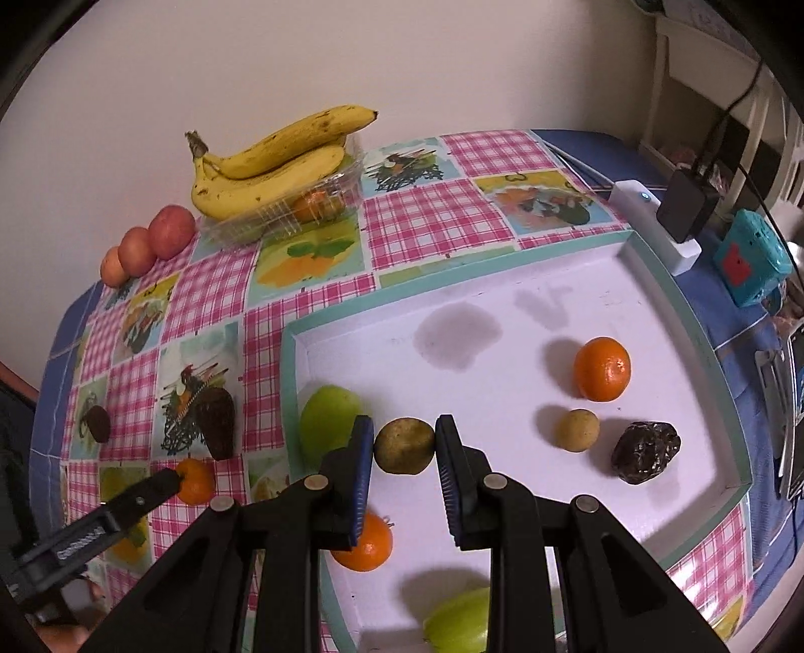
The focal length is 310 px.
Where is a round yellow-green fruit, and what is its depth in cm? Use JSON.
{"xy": [404, 446], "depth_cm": 11.0}
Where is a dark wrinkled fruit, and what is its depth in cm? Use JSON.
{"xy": [645, 452], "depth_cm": 12.1}
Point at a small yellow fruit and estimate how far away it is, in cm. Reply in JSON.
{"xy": [577, 429], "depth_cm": 14.5}
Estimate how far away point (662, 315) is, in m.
0.18
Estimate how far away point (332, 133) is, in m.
0.25
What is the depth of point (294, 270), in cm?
26.4
